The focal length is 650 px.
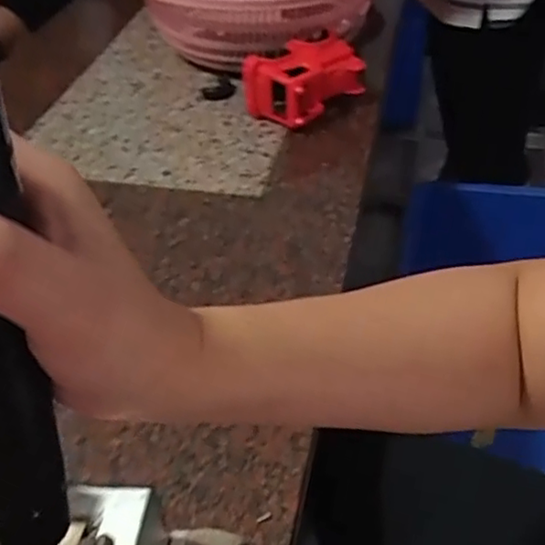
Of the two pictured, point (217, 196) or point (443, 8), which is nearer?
point (217, 196)

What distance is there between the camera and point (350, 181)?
761 mm

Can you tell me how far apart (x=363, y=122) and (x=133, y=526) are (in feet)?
2.089

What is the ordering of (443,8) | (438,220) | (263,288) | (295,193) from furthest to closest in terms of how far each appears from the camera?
(438,220) → (443,8) → (295,193) → (263,288)

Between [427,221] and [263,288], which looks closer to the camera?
[263,288]

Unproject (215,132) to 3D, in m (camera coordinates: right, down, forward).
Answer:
(-0.073, -0.181, 0.845)

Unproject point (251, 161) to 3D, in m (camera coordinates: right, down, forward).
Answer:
(-0.024, -0.135, 0.793)

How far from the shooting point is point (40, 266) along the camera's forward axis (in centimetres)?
17.1

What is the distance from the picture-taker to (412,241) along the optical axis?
1.314m

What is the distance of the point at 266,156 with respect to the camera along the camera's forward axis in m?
0.801

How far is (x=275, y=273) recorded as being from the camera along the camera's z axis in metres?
0.651

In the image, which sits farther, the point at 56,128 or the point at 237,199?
the point at 56,128

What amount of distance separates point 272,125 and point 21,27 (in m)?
1.106

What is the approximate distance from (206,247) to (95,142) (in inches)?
11.01

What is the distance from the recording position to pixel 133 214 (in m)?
0.721

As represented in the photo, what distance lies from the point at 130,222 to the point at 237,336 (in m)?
0.483

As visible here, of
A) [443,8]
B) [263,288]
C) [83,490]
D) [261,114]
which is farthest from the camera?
[443,8]

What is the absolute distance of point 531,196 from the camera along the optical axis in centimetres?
114.3

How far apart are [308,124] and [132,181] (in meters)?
0.239

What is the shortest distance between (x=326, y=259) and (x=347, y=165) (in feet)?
0.584

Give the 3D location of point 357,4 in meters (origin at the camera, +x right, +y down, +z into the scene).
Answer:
(0.118, -0.368, 0.890)

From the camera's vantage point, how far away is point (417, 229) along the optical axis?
1.285 m

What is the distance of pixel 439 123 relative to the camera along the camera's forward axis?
2.060m
